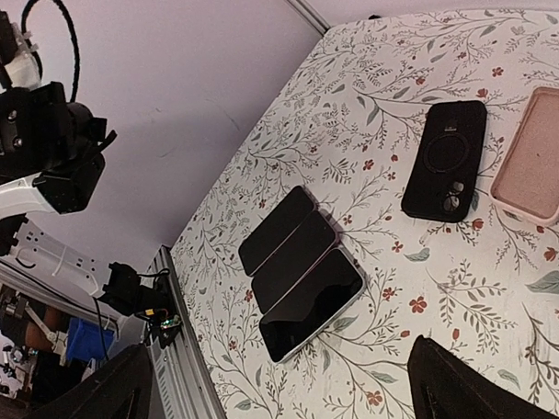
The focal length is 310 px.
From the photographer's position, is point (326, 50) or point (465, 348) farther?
point (326, 50)

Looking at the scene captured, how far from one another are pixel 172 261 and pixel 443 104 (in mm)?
665

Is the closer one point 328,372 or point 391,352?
point 391,352

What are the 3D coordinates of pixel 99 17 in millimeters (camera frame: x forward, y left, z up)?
(526, 400, 425)

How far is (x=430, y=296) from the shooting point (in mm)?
257

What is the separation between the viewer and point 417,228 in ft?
0.99

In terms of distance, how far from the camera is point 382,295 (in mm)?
295

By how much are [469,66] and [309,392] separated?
443mm

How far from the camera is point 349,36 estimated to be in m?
0.60

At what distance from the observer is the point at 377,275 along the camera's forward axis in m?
0.31

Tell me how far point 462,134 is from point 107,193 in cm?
73.5

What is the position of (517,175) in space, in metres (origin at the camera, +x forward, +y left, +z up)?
(0.234, -0.222, 0.030)

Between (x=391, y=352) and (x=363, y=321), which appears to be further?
(x=363, y=321)

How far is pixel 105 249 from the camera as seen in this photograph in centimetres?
73.4

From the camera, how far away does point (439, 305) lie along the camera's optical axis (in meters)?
0.25

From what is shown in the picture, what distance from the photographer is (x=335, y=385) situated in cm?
28.0

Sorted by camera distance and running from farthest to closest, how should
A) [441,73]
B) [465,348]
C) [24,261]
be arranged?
[24,261]
[441,73]
[465,348]

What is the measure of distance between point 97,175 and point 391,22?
0.57m

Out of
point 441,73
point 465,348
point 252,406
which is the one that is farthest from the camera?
point 441,73

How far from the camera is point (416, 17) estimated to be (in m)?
0.46

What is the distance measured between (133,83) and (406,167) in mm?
606

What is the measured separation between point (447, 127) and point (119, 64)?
2.166 feet

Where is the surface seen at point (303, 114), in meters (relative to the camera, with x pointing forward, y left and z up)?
(0.581, -0.047, 0.182)
